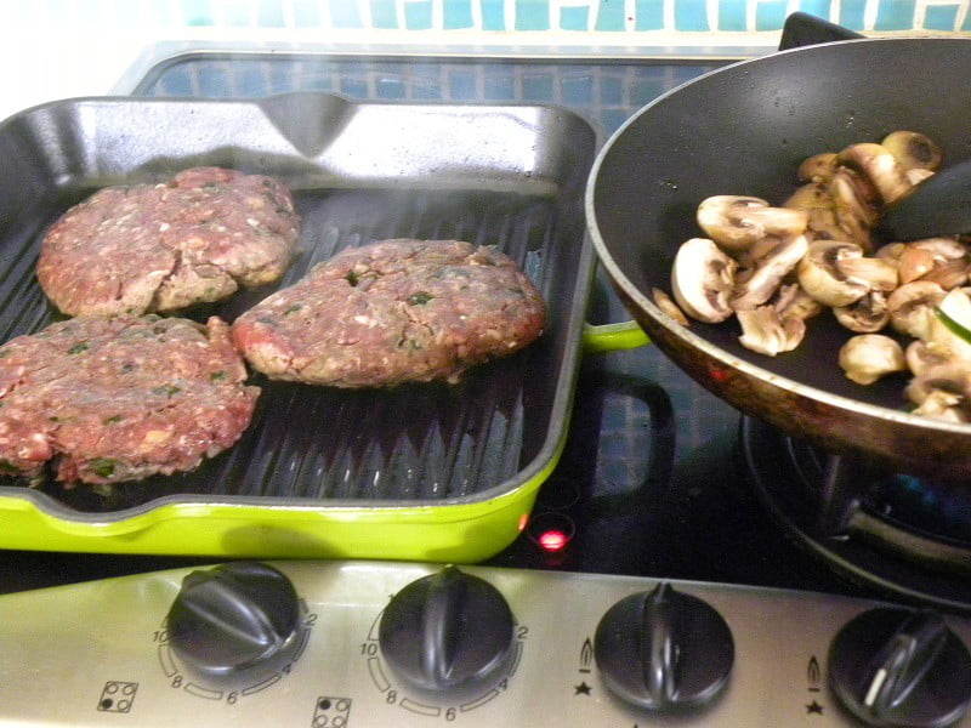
From the viewpoint of this photo, the raw ground beef patty at (393, 314) is 616 millimeters away.
Between the grill pan handle at (613, 337) and the stove knob dial marking at (664, 650), the more distant from the lens is the grill pan handle.
In this photo, of the sliced mushroom at (747, 221) and point (952, 24), the more distant one is point (952, 24).
Looking through the camera, point (818, 135) is about 598 millimeters away.
The actual distance between the raw ground beef patty at (393, 314) and the sliced mushroom at (747, 221) is close to 159 millimeters.
The camera sees point (101, 547) at a depth of 537 millimeters.
